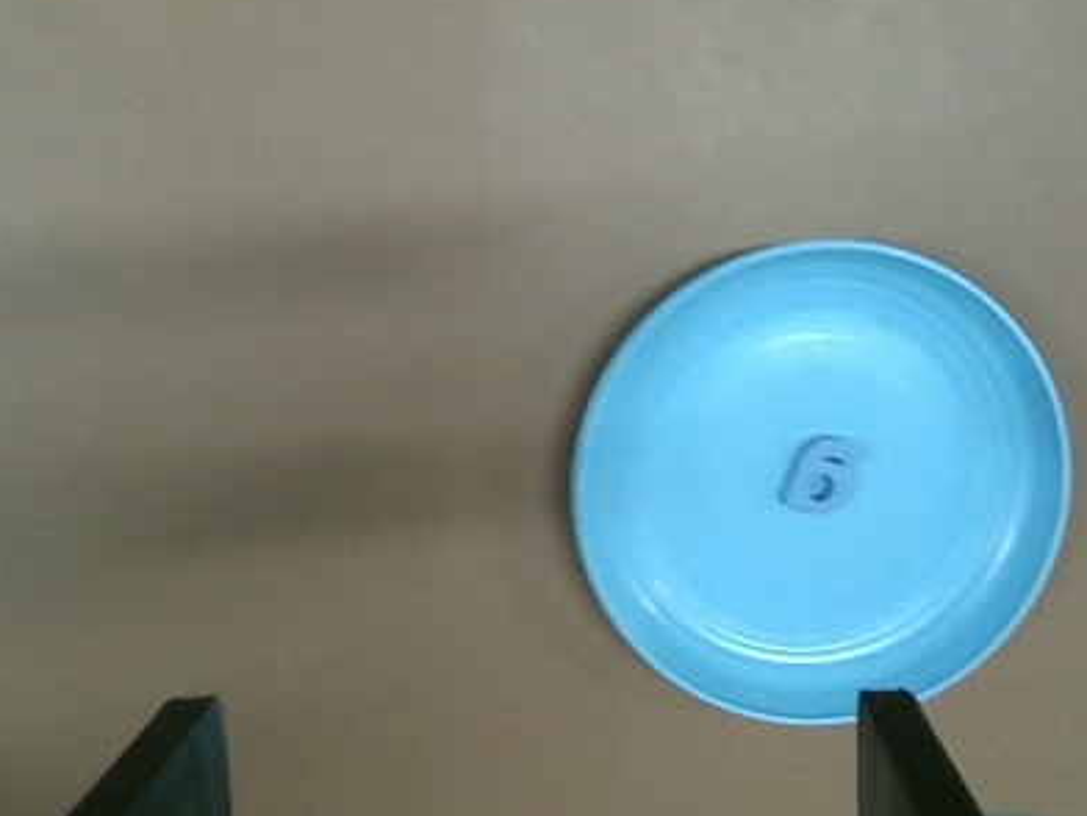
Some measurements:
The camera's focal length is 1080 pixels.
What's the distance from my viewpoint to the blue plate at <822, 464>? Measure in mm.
435 mm
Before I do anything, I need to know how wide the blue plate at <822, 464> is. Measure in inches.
7.8 in
